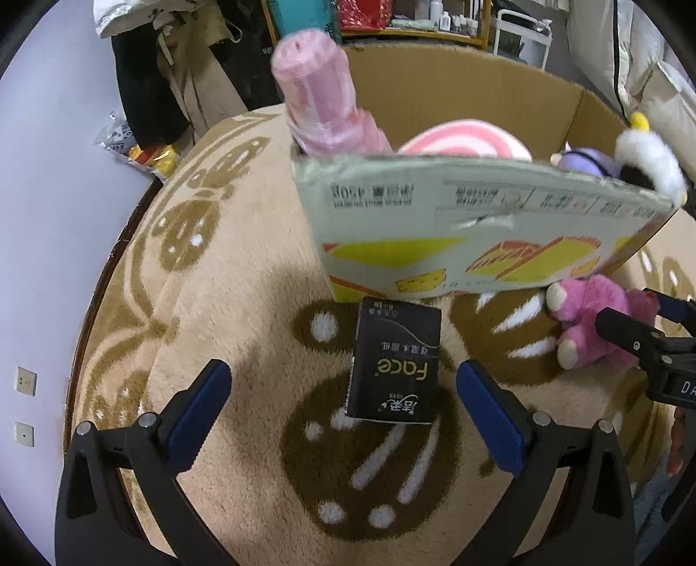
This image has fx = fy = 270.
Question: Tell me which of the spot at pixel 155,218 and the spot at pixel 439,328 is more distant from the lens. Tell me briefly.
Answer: the spot at pixel 155,218

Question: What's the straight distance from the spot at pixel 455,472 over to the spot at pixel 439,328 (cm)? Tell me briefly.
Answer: Best guess: 9.2 cm.

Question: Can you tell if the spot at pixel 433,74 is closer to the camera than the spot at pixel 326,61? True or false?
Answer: False.

